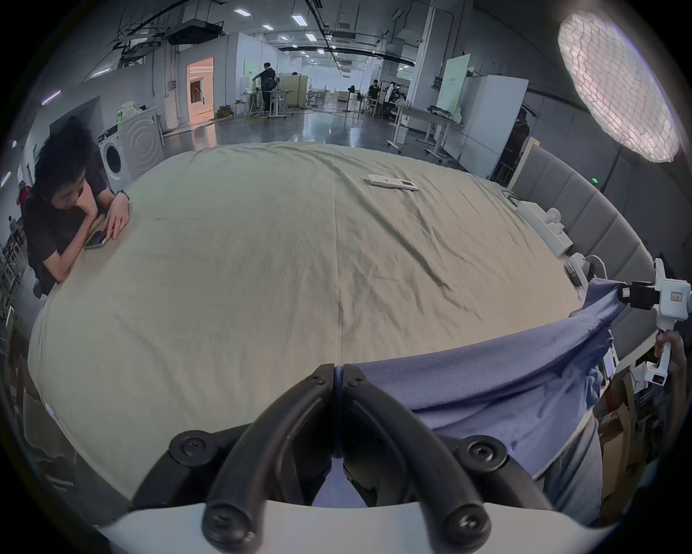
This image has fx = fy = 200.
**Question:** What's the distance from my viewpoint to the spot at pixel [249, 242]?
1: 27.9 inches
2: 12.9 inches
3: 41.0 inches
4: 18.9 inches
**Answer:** 2: 12.9 inches

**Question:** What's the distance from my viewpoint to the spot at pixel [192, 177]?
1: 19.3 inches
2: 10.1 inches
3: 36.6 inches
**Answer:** 1: 19.3 inches

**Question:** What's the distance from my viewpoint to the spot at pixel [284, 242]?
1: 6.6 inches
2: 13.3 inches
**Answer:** 2: 13.3 inches

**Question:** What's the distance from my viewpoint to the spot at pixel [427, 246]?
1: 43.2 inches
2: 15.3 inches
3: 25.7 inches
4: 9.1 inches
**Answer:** 2: 15.3 inches

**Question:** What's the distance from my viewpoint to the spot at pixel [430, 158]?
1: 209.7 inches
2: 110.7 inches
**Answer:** 2: 110.7 inches

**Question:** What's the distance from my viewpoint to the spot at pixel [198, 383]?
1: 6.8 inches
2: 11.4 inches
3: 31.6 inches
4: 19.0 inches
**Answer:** 1: 6.8 inches

